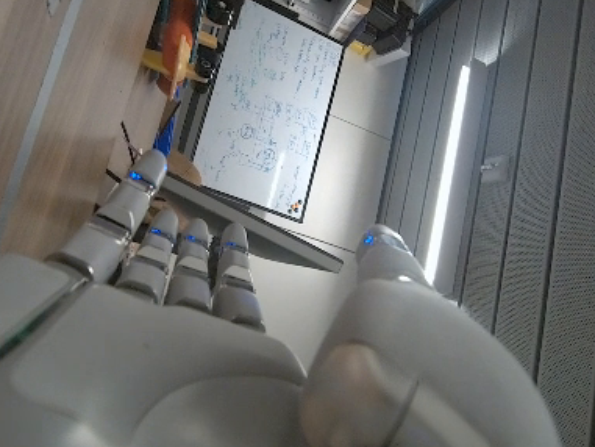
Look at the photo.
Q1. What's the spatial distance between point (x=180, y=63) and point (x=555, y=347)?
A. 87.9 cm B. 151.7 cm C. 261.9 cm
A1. B.

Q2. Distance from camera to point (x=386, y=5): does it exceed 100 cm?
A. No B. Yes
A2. B.

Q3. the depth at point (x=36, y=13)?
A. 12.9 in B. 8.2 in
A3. B.

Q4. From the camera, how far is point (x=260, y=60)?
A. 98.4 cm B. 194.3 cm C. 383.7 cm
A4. B.

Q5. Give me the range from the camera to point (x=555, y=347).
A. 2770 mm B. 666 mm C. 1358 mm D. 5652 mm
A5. C.

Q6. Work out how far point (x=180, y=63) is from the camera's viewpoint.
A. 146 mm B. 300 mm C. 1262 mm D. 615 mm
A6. D.

